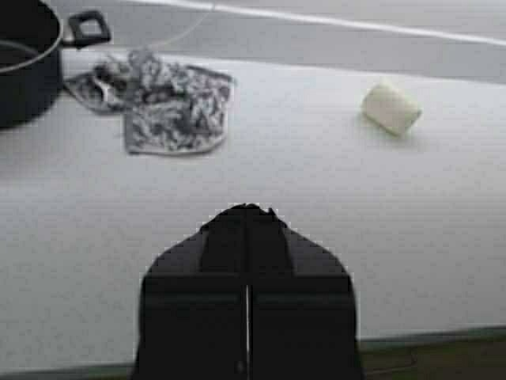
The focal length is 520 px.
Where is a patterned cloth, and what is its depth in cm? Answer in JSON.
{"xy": [172, 104], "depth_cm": 74.3}
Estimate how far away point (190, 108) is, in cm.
75.1
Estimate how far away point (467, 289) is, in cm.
68.2
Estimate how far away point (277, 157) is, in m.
0.77
